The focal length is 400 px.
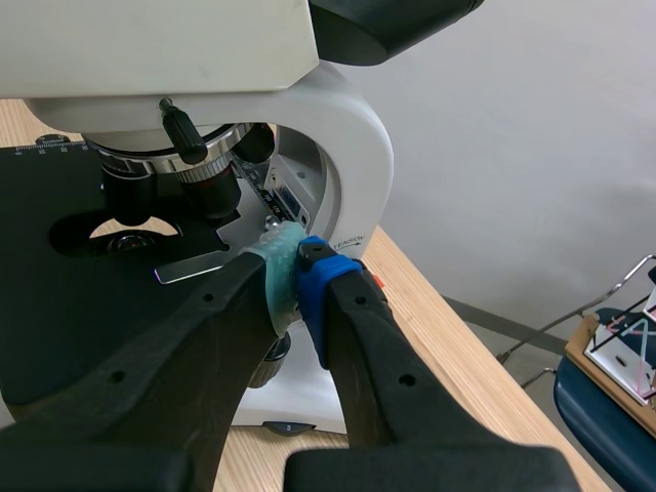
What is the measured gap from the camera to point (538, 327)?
1477mm

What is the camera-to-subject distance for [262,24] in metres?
0.11

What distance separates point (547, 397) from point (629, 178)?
0.63m

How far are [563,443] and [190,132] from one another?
1.542 ft

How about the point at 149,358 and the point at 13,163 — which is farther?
the point at 13,163

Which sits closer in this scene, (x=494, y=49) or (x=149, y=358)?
(x=149, y=358)

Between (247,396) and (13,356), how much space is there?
0.17m

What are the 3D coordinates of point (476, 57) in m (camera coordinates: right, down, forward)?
(0.321, -0.423, 0.903)

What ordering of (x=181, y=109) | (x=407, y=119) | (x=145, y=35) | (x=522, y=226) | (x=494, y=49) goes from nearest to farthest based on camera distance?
1. (x=145, y=35)
2. (x=181, y=109)
3. (x=494, y=49)
4. (x=407, y=119)
5. (x=522, y=226)

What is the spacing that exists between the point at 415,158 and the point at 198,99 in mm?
1024

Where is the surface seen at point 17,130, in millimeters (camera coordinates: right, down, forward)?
(-366, -131, 456)

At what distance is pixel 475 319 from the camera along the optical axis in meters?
1.49

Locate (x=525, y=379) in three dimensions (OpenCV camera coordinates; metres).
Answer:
(0.678, 0.484, 1.414)

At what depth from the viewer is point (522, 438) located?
0.40m

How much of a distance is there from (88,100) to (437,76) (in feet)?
3.14

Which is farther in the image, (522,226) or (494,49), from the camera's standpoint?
(522,226)

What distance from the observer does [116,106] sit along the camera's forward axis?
0.12 m

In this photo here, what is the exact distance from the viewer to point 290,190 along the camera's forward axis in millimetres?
243

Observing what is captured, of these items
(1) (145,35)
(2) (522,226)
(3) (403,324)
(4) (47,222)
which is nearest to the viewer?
(1) (145,35)

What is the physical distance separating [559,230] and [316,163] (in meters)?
1.17

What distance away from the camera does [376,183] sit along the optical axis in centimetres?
21.4

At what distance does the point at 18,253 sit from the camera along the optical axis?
165mm

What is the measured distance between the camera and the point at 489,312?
1.47m
